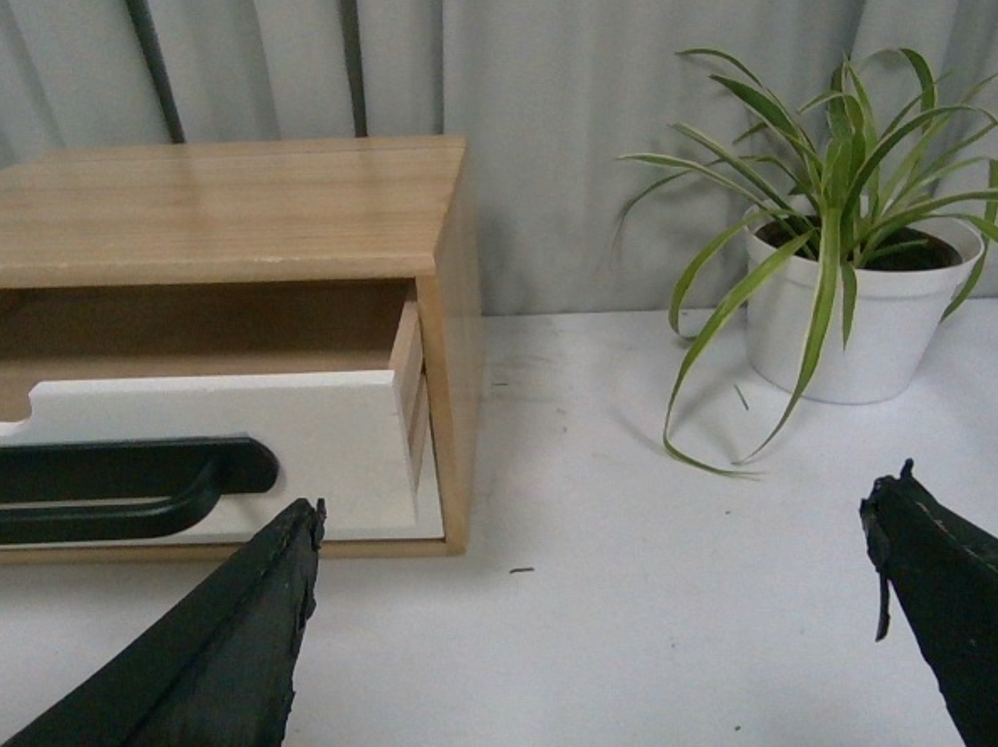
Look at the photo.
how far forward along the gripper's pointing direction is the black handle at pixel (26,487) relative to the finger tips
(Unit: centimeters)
Moving straight along its axis, the tool tip reaches the level of the black handle after 13.1 cm.
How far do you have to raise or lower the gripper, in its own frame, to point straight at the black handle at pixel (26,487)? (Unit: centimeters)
In the end effector's frame, the vertical correction needed to align with the black handle at pixel (26,487) is 11.5 cm down.
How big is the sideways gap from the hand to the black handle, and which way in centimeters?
For the fingers to line up with the black handle, the hand should shift 20.7 cm left.
